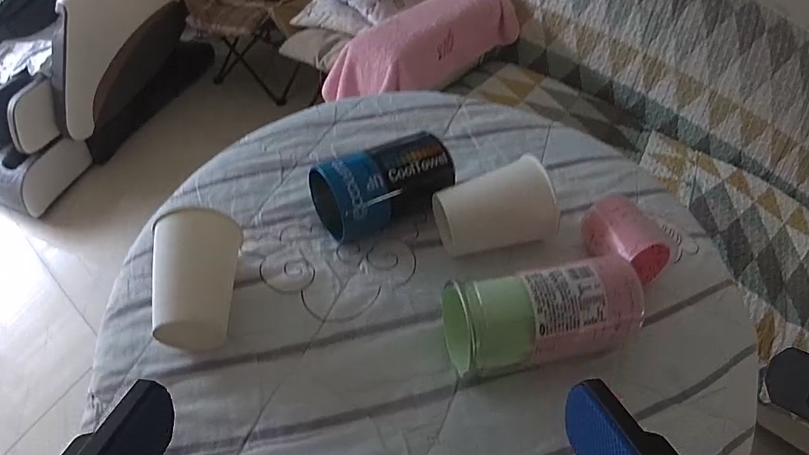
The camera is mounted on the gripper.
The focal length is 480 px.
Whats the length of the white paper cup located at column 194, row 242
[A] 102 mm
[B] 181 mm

A

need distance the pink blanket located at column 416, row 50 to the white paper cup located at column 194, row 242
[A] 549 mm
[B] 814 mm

B

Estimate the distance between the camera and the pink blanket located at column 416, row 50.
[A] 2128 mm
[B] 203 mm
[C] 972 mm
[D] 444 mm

C

